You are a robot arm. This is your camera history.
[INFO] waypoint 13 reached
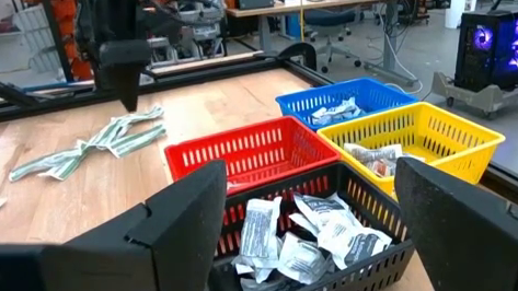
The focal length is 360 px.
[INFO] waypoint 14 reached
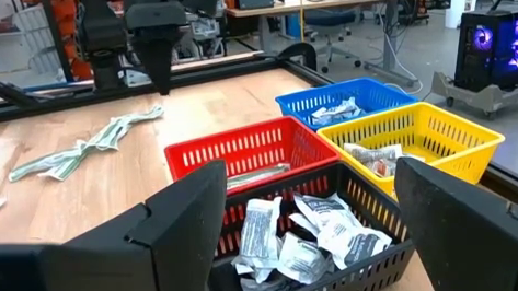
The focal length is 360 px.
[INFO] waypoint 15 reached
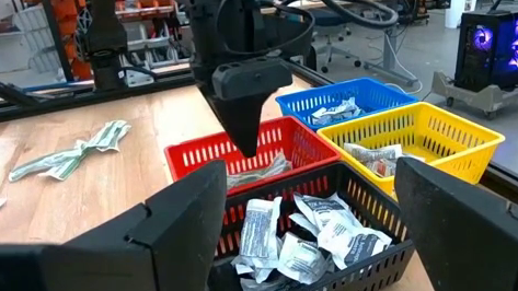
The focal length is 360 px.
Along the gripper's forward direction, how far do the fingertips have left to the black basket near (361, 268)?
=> 0.089 metres
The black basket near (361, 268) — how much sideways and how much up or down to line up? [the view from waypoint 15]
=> 0.047 metres to the right and 0.125 metres down
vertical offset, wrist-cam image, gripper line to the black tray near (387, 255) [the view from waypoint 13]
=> 0.120 metres down
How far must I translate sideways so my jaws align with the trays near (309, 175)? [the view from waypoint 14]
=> 0.020 metres to the right
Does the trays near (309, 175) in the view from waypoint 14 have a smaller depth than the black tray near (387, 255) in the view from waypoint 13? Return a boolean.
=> false
